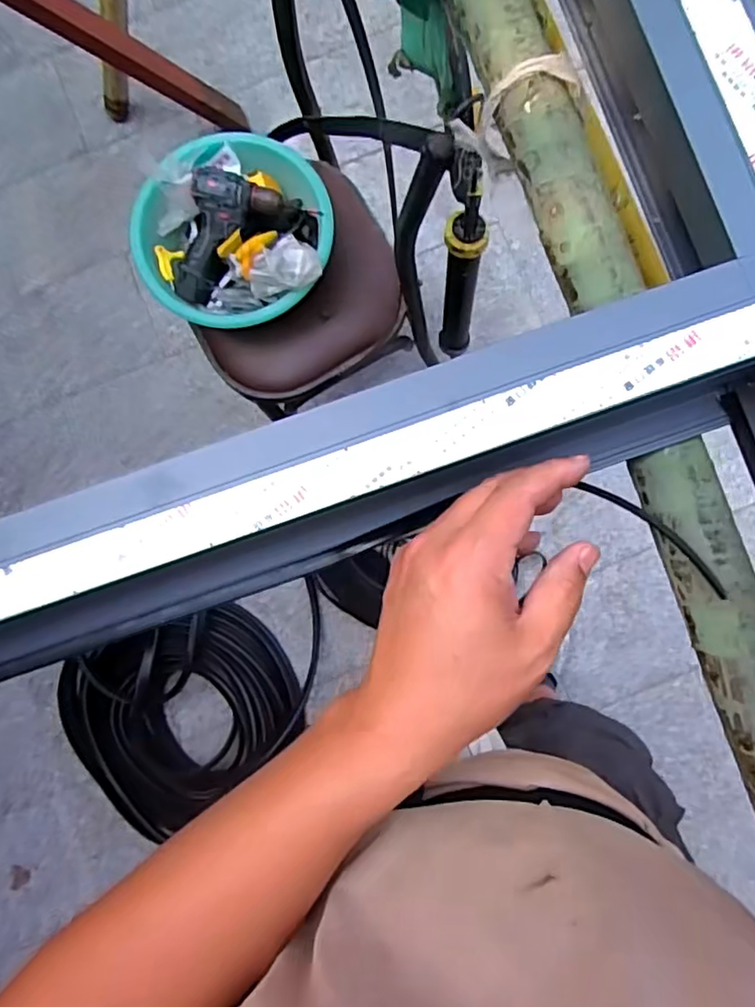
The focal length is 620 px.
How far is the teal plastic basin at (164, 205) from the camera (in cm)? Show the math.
Opposite edges: (128, 230), (333, 230)
True span ≈ 32.7 cm
Span in pixels = 333 − 128 = 205 px
Depth = focal length × true span ÷ span in pixels = 620 × 32.7 ÷ 205 = 98.9 cm
